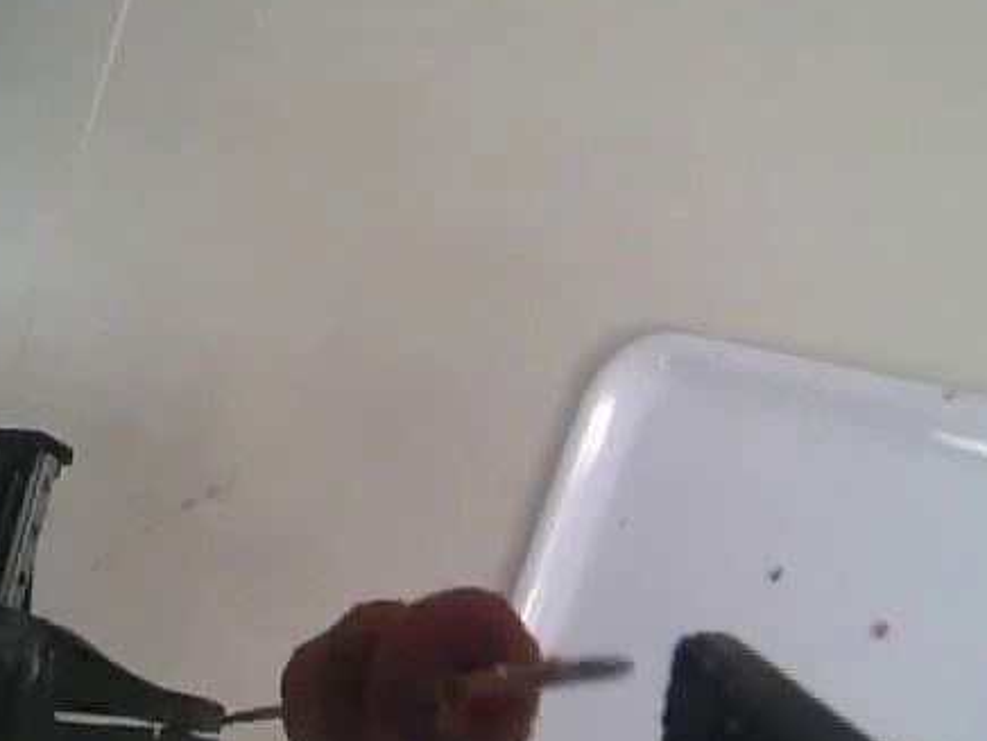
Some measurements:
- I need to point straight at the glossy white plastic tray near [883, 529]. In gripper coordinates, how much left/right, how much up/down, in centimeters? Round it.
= 14 to the right / 6 down
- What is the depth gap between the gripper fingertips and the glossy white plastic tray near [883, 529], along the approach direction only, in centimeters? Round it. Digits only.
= 16
